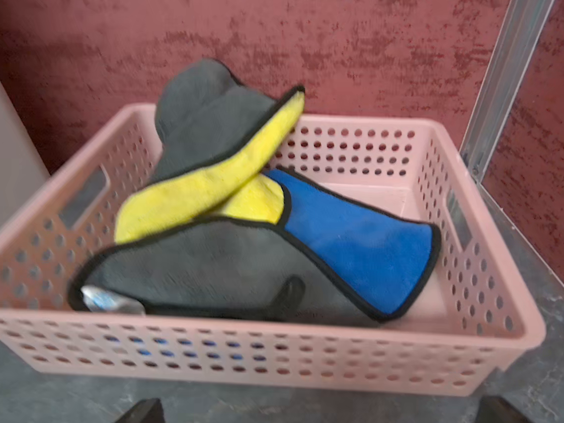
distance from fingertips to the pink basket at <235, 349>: 0.114 meters
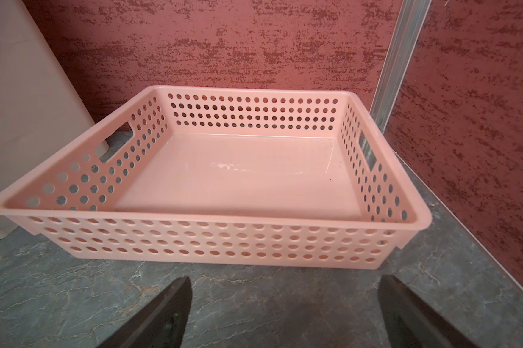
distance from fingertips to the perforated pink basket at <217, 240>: 0.095 meters
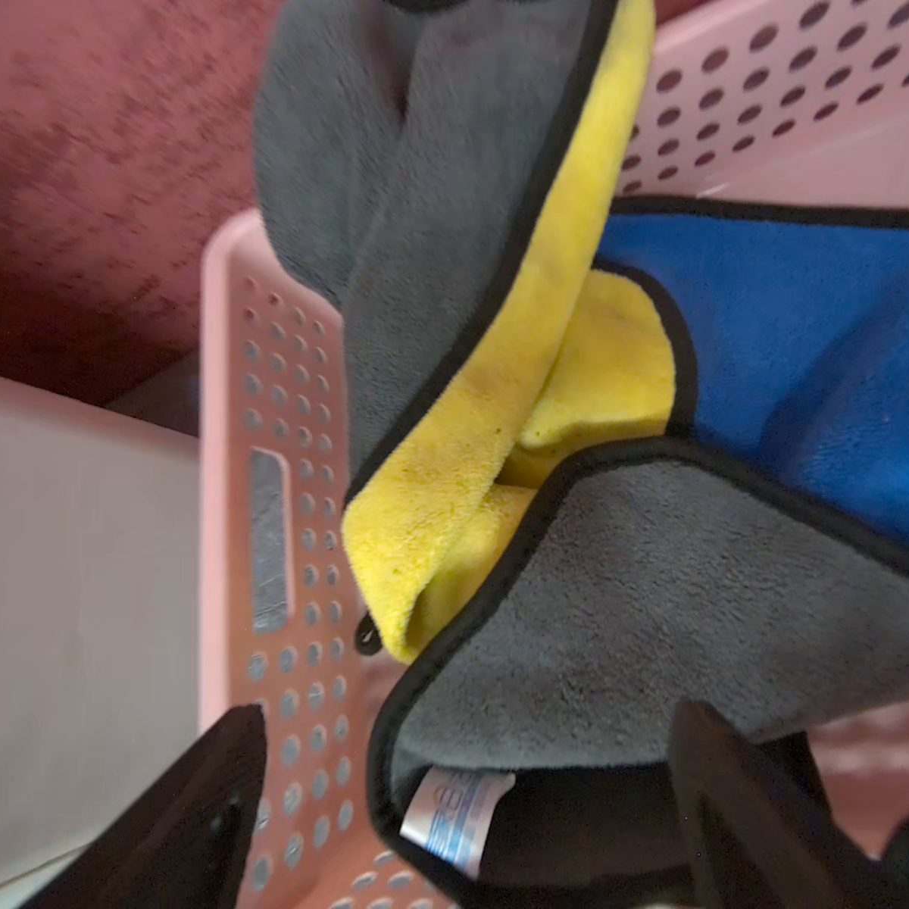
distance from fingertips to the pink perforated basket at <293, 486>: 0.162 meters
